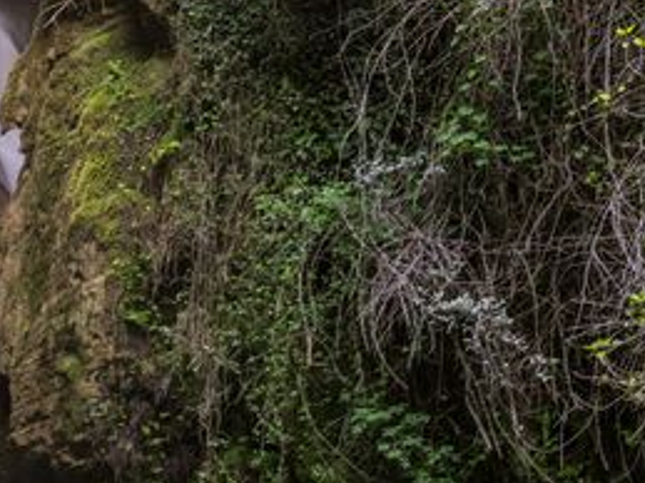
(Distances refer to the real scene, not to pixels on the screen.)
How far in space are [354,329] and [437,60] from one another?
1.92 metres

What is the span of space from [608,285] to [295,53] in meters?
2.98

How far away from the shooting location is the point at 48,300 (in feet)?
27.8

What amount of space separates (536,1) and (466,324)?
6.75 feet

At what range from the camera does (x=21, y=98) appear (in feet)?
32.3

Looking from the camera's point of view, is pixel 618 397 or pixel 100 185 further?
pixel 100 185

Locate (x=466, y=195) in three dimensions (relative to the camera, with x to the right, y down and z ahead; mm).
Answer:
(938, -296, 7547)

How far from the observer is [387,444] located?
722 centimetres

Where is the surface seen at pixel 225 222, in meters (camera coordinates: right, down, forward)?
(-0.67, -0.13, 8.11)

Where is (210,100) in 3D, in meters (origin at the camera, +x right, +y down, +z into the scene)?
(-0.81, -1.02, 8.50)

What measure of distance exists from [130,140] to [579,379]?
3.70 metres

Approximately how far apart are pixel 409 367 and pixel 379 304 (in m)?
0.45

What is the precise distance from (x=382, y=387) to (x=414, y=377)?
25cm

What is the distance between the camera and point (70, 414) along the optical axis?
7.96m

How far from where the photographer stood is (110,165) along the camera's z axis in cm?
863

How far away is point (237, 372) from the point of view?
25.1 feet

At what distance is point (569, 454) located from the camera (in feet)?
24.0

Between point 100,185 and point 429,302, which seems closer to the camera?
point 429,302

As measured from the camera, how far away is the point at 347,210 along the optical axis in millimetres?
7548

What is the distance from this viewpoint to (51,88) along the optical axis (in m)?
9.41
